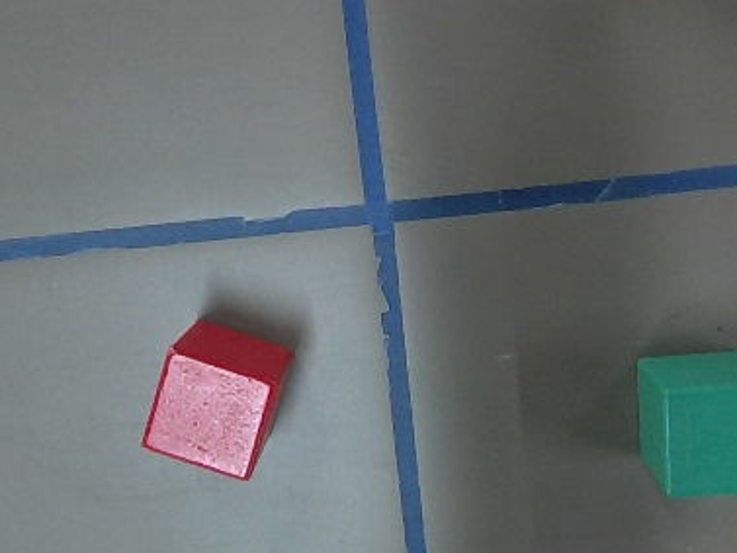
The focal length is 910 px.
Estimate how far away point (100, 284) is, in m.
0.42
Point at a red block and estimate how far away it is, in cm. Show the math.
Pixel: (223, 376)
Edges: (195, 464), (237, 332)
Apparent span = sqrt((237 - 195)^2 + (464 - 332)^2) = 139 px
Real span: about 6.3 cm
Distance = focal length * real span / apparent span = 910 * 6.3 / 139 = 41.2 cm
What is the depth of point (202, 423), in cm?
38.2
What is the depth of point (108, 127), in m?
0.41
